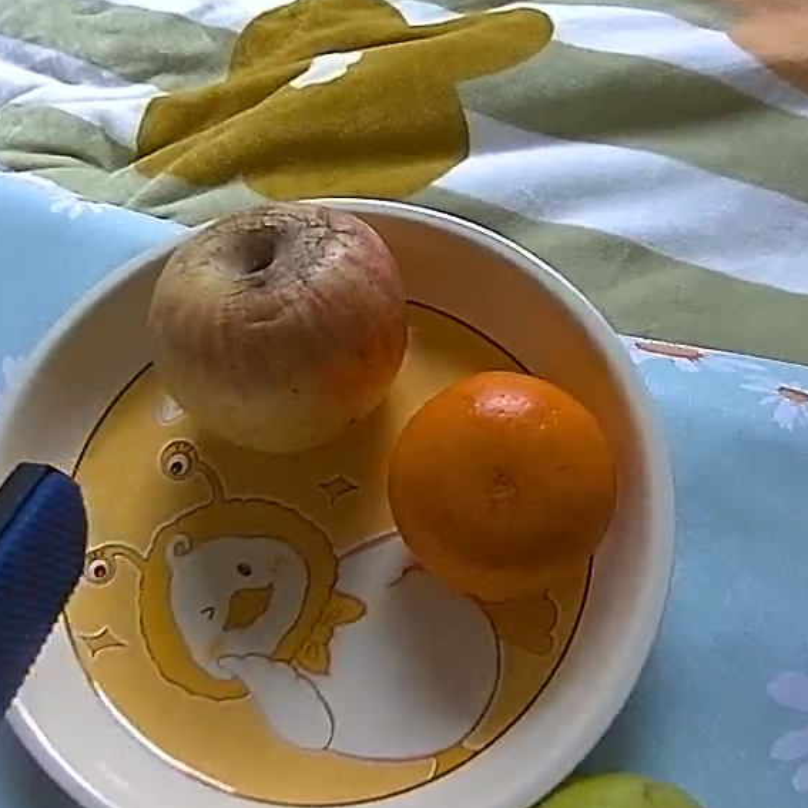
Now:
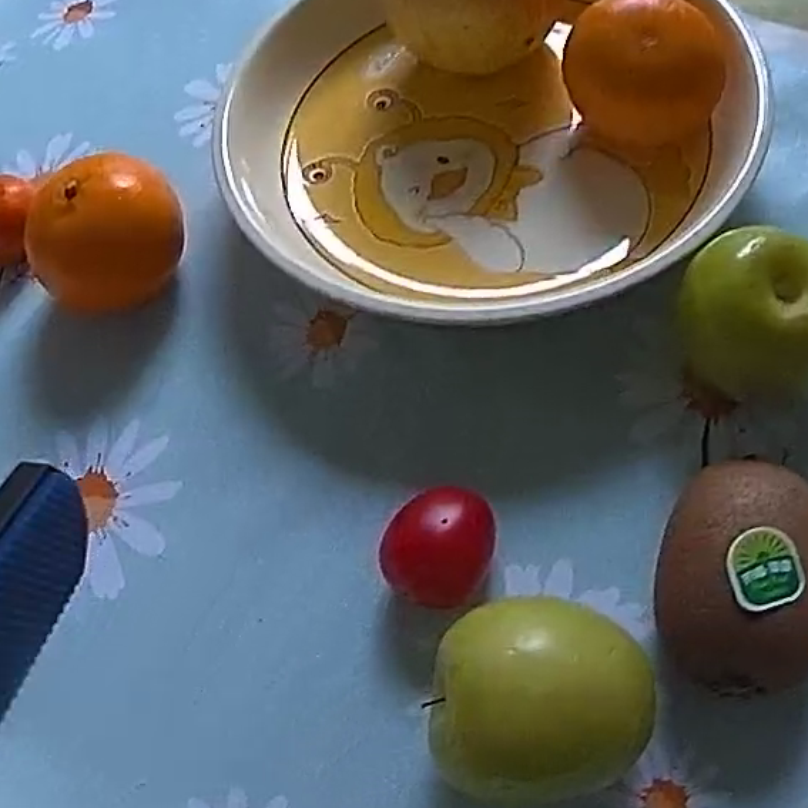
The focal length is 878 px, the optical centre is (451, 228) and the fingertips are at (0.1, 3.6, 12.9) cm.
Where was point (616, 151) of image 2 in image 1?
[460, 588]
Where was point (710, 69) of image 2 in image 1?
[589, 515]
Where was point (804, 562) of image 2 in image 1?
out of view
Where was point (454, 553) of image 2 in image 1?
out of view
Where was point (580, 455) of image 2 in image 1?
out of view
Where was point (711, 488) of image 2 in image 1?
out of view
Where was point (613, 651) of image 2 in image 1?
out of view
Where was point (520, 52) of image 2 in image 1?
[342, 429]
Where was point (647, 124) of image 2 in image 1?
[498, 582]
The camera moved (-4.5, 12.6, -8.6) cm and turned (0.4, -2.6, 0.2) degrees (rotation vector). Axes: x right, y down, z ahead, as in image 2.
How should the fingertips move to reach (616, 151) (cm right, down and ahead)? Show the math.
Match in image 1: (460, 588)
Lens distortion: significant, but it mostly cancels in the depth
Corrected for the turn = (460, 588) rotated by (-0.4, 2.6, -0.2) degrees = (501, 596)
Disparity in y = 596 − 151 = 445 px
Pixels from centre = 596 − 228 = 368 px
Depth = (focal length × move down − pixels from centre × move ahead) / disparity = (878 × 12.6 − 368 × (-8.6)) / 445 = (11062.8 − (-3164.8)) / 445 = 14227.6 / 445 = 32.0 cm
Right of the camera = (x − centre x) × depth / focal length = (616 − 451) × 32.0 / 878 = 6.0 cm
Down from the camera = (y − centre y) × depth / focal length = (151 − 228) × 32.0 / 878 = -2.8 cm
From the fingertips = (right, down, depth) − fingertips = (6.0, -2.8, 32.0) − (0.1, 3.6, 12.9) = (5.9, -6.4, 19.1) cm
Between the fingers? no
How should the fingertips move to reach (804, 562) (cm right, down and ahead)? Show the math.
Match in image 1: out of view, so can't triangulate
Depth by eye ≈ 19.0 cm
Right of the camera ≈ 8.6 cm
Down from the camera ≈ 8.1 cm
From the fingertips = (right, down, depth) − fingertips = (8.6, 8.1, 19.0) − (0.1, 3.6, 12.9) = (8.5, 4.5, 6.1) cm
Between the fingers? no
